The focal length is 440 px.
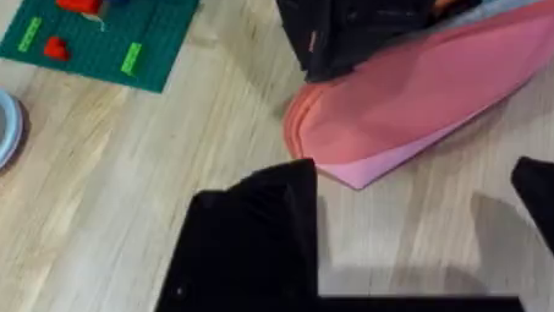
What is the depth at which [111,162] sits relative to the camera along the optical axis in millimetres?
344

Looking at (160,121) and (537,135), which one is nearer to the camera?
(537,135)

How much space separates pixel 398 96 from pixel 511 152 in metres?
0.101

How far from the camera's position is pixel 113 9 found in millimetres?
380

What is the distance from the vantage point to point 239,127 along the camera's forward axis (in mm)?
329

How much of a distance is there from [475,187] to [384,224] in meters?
0.063

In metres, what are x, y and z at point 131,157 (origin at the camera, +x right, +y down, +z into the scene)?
(-0.107, 0.001, 0.342)

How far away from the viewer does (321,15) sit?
175 mm

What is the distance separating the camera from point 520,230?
26.7 cm

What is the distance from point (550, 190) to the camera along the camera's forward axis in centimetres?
16.9

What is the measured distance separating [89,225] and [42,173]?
0.061 m

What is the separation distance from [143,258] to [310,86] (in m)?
0.171

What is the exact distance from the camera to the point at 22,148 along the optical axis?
1.196 ft

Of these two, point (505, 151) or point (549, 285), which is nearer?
point (549, 285)

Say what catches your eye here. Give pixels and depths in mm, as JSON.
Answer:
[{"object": "green brick baseplate", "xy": [111, 17], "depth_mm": 378}]

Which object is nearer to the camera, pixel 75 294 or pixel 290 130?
pixel 290 130

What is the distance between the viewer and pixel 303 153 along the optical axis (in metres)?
0.275

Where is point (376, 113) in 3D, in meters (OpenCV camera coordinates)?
(0.056, -0.024, 0.246)
